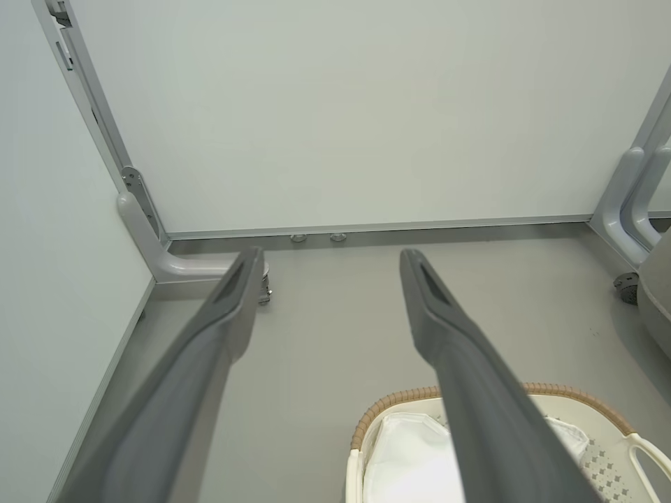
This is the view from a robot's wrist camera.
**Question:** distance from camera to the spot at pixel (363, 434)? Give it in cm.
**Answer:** 34.9

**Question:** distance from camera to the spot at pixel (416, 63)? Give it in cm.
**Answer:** 52.6

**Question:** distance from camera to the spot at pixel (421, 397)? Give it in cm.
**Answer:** 38.2

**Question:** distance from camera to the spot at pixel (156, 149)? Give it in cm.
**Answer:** 58.1

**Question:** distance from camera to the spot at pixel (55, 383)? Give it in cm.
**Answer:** 37.4

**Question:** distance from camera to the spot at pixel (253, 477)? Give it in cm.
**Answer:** 45.1

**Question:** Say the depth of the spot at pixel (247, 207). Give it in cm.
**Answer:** 67.4

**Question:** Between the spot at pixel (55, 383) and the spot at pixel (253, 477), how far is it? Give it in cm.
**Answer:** 27.1

